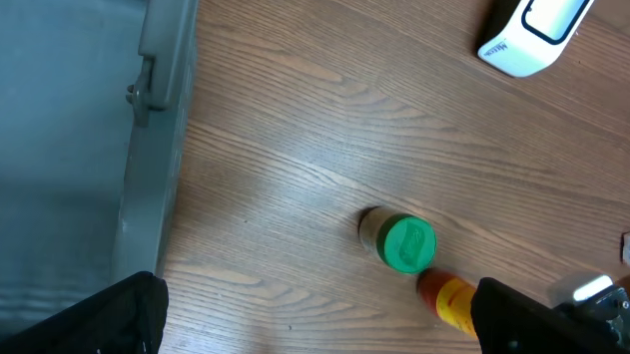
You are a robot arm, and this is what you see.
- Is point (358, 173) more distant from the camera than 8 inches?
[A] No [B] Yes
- B
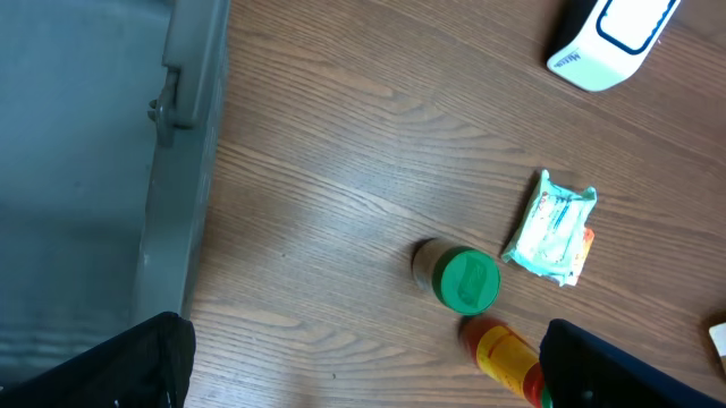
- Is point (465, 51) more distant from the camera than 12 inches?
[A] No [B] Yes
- B
